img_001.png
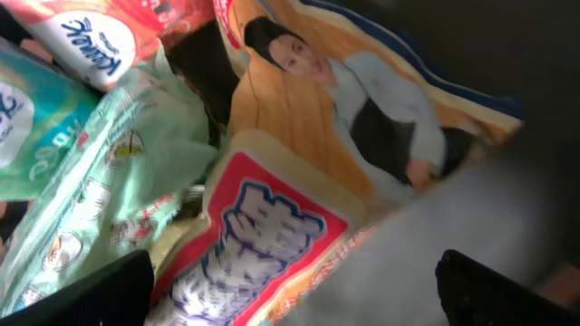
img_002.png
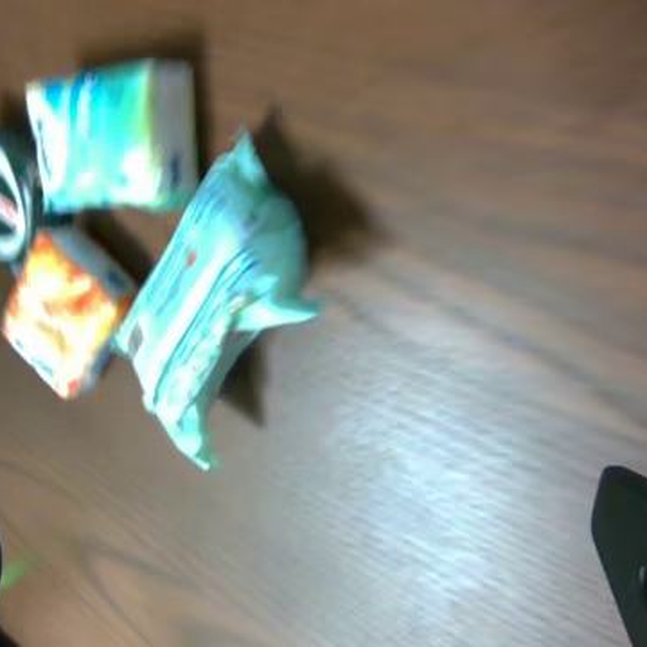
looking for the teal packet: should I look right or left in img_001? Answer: left
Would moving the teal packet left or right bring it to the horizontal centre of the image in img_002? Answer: right
